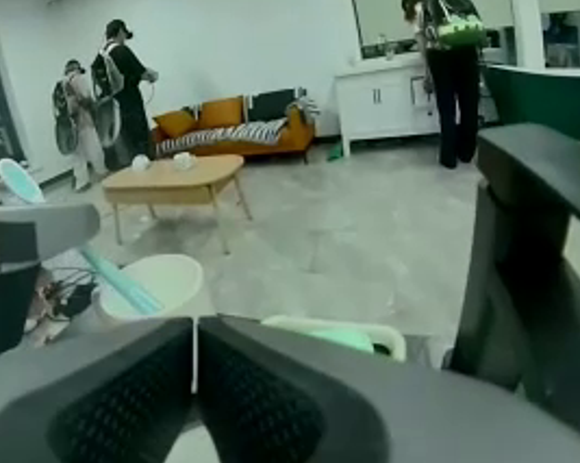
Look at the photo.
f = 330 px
Give me the direct distance from the spot at pixel (59,322) to the spot at pixel (418,222). Use metres. Return JSON.
Answer: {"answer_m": 2.0}
Kindly provide the distance between the spot at pixel (276,38) and the spot at pixel (51,159). Use metres. Return JSON.
Answer: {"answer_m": 3.7}
Which one is closer up, the spot at pixel (35,98) or the spot at pixel (470,138)? Return JSON.
Answer: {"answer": "spot at pixel (470,138)"}
How much distance separates the camera from the spot at pixel (59,322) (metres)? Return JSON.
Answer: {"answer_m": 1.4}
What's the distance from my viewpoint to the spot at pixel (418,222) (metres)? Return JSON.
Answer: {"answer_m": 2.0}
At what distance from the camera does the spot at pixel (51,159) appear (metres)? Return JSON.
Answer: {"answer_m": 3.9}
